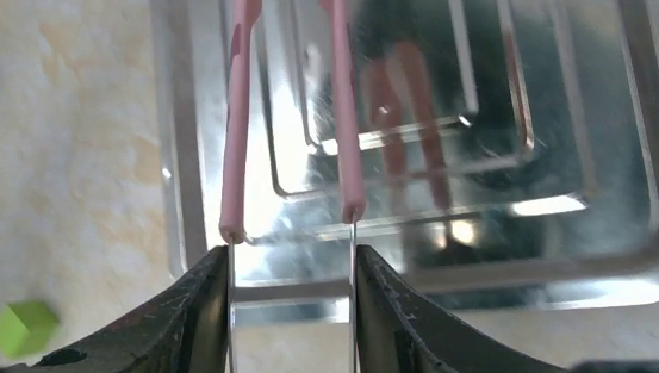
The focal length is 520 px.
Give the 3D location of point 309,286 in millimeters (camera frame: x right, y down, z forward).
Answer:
(-11, 52, 268)

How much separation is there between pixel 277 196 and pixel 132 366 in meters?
0.22

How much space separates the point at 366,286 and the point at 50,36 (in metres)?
0.33

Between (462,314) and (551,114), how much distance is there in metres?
0.10

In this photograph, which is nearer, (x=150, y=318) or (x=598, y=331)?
(x=150, y=318)

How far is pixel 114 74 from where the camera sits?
1.069ft

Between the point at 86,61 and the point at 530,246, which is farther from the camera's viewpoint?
the point at 86,61

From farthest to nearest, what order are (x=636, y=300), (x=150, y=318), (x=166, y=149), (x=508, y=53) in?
1. (x=166, y=149)
2. (x=508, y=53)
3. (x=636, y=300)
4. (x=150, y=318)

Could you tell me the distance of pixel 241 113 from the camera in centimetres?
14.7

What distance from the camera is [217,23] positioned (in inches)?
11.85

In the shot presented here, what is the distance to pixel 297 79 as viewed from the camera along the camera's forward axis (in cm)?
28.1

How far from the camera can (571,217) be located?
23.1cm

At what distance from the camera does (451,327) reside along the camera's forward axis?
0.298 ft

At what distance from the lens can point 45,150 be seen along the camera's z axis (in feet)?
1.12

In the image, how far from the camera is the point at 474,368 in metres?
0.07

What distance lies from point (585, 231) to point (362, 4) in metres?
0.15

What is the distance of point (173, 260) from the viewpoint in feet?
0.98

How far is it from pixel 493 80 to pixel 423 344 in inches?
7.62

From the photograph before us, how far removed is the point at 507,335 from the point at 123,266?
22.1cm

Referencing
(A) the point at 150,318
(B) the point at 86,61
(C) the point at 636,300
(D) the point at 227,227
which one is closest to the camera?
(A) the point at 150,318

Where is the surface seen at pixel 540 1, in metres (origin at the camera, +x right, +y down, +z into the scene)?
(0.098, -0.086, 0.242)

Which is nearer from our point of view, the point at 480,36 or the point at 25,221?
the point at 480,36

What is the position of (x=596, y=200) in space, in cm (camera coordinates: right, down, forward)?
(11.6, 0.6, 22.8)
